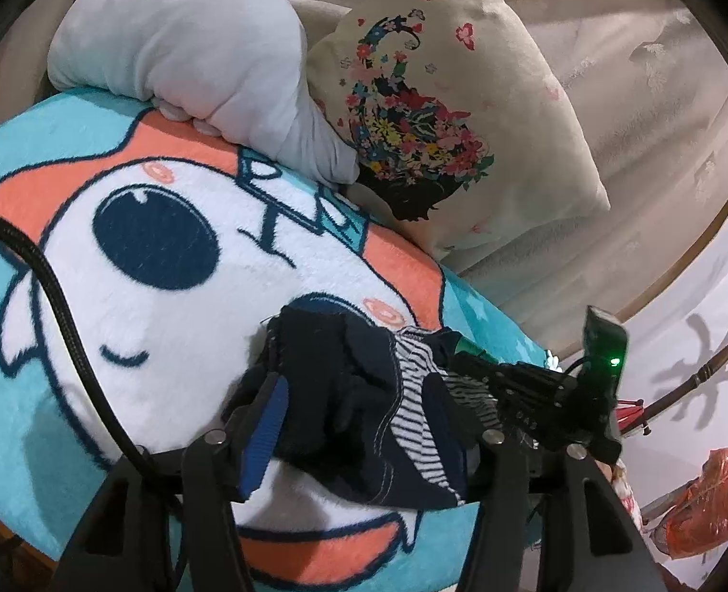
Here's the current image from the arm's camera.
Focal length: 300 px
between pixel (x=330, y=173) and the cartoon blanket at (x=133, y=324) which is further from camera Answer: pixel (x=330, y=173)
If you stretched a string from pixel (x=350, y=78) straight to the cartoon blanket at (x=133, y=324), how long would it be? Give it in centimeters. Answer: approx. 28.2 cm
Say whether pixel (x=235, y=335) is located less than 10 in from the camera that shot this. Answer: yes
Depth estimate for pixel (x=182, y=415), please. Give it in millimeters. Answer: approx. 120 mm
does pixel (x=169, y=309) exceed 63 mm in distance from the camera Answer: yes
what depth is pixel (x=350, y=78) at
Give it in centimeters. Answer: approx. 23.5 cm
